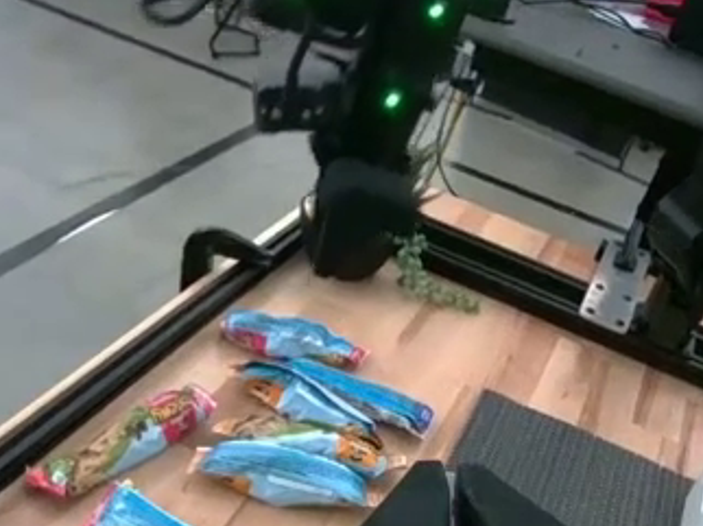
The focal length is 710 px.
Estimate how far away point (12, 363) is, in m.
1.654
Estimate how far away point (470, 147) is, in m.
3.124
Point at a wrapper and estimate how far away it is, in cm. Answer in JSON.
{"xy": [164, 417], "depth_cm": 48.7}
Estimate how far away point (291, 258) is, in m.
0.702
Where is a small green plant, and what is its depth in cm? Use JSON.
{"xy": [420, 284], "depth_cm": 69.8}
